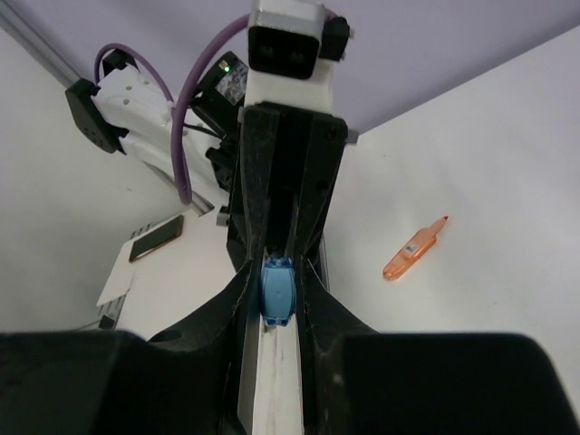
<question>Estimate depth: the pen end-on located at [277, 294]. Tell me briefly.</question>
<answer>It's roughly 13.3 cm from the lens.</answer>
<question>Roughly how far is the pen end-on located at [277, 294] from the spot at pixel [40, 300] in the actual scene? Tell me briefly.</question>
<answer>My estimate is 139.5 cm.</answer>
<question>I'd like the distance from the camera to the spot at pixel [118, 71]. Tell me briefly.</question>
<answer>Somewhere near 41.7 cm.</answer>
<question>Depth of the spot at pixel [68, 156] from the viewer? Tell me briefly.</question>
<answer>Approximately 82.2 cm.</answer>
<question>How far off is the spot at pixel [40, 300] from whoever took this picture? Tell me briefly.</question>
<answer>It's about 120.9 cm away.</answer>
